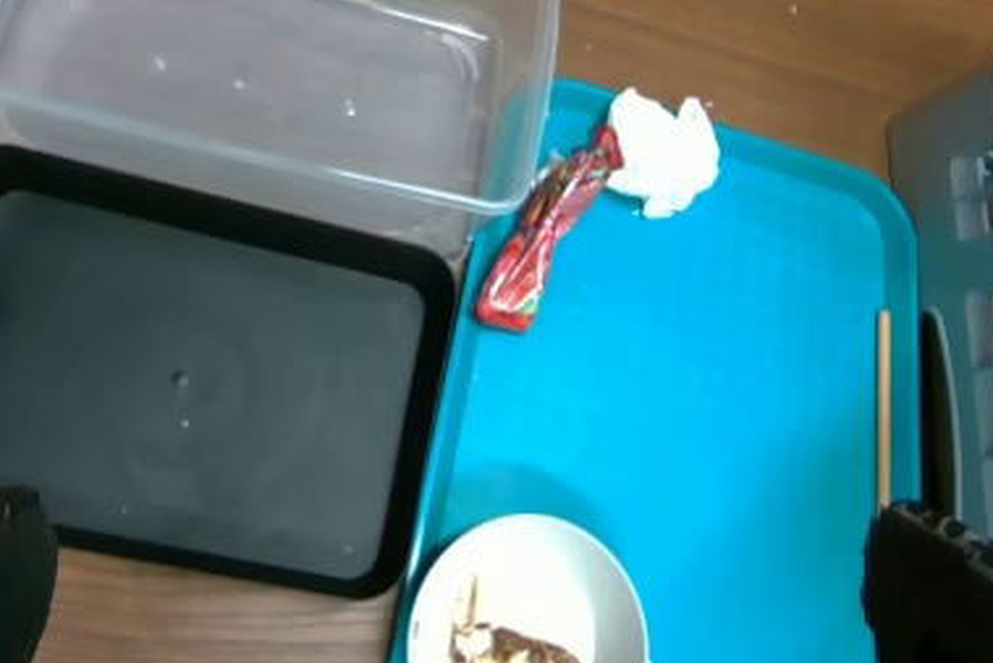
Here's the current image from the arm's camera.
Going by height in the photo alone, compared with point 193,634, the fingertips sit higher.
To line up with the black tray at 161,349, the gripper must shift left.
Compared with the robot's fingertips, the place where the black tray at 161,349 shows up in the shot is higher.
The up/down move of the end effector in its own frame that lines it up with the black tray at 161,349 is 18.6 cm down.
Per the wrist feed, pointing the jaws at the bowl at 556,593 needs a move down.
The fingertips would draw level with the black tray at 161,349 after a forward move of 31.2 cm.
